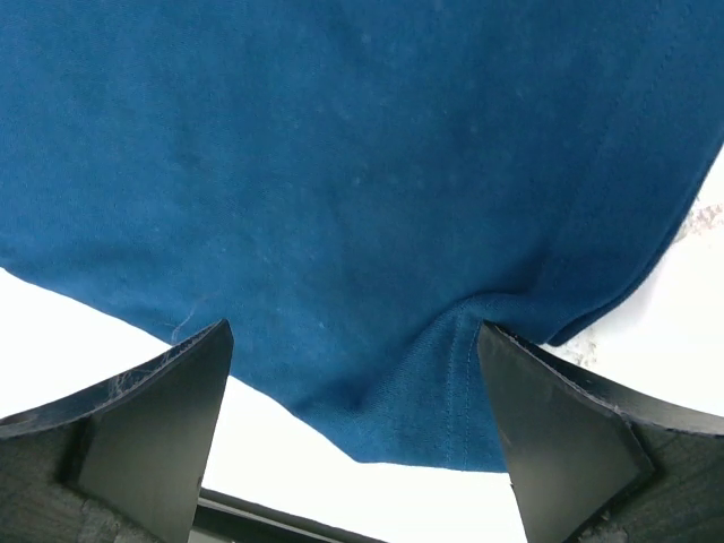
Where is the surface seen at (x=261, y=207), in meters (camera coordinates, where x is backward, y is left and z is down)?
(-0.168, 0.037, -0.025)

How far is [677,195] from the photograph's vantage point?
118 mm

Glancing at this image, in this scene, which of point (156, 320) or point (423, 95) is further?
point (156, 320)

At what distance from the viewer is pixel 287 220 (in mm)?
166

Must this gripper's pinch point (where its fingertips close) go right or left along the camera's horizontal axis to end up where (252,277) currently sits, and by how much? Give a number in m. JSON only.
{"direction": "left", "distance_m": 0.042}

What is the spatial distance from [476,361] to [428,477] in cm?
6.2

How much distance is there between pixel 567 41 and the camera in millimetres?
116

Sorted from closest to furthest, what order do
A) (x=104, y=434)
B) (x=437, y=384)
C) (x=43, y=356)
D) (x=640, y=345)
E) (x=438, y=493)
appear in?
1. (x=104, y=434)
2. (x=640, y=345)
3. (x=437, y=384)
4. (x=438, y=493)
5. (x=43, y=356)

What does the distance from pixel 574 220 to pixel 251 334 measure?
131mm

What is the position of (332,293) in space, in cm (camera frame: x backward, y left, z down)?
(-16.9, 1.1, 0.8)

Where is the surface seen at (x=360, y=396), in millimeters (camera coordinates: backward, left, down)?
(-180, 0, 50)

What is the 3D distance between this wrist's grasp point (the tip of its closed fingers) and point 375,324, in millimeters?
19

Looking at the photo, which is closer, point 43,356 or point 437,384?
point 437,384

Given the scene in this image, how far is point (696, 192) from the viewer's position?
0.382 feet

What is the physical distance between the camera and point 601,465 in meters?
0.076

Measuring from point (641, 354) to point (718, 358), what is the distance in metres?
0.019

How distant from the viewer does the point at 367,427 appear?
0.179 meters

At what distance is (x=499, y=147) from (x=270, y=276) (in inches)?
3.85

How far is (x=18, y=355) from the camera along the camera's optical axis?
271 mm

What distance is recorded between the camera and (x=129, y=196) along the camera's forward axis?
0.624ft

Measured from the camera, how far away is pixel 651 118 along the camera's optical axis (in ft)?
0.376

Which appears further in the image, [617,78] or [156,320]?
[156,320]

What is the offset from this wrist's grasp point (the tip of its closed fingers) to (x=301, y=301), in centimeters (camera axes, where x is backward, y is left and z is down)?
(-2.6, 2.1, -0.9)

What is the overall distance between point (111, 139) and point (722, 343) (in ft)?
0.756

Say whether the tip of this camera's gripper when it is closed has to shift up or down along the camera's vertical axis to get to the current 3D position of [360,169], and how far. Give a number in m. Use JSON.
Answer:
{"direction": "up", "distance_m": 0.056}

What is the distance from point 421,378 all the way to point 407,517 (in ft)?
0.249

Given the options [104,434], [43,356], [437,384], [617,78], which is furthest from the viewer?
[43,356]
